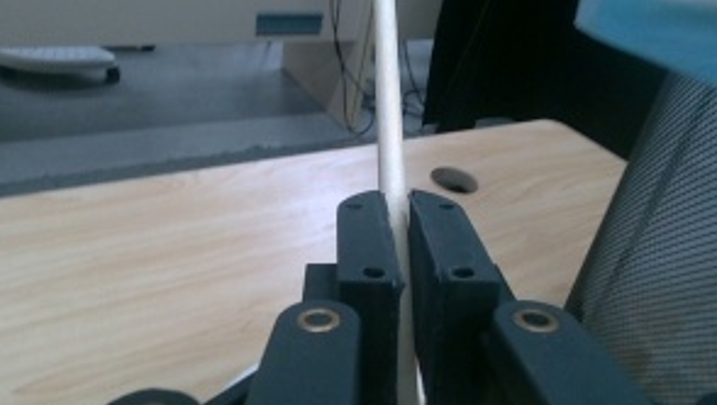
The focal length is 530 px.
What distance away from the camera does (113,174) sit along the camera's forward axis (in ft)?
4.679

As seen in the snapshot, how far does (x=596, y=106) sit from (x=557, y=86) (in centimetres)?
13.6

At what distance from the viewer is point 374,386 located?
81 mm

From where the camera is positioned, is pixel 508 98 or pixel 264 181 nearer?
pixel 264 181

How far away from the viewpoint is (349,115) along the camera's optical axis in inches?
72.83

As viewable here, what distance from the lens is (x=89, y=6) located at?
128.0 centimetres

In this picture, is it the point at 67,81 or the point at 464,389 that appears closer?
the point at 464,389

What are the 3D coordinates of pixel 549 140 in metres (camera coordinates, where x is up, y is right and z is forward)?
(0.078, 0.239, 0.671)

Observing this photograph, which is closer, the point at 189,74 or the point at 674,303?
the point at 674,303

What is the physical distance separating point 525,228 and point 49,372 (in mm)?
393

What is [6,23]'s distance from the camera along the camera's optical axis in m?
1.220

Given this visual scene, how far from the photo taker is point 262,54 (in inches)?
92.84

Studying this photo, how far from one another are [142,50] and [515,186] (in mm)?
2006

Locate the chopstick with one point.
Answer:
(386, 98)

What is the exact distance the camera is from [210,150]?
1.613 m

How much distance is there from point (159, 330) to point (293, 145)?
1.436 metres

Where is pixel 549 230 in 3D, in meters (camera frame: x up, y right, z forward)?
(-0.026, 0.179, 0.501)

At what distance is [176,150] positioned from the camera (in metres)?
1.577
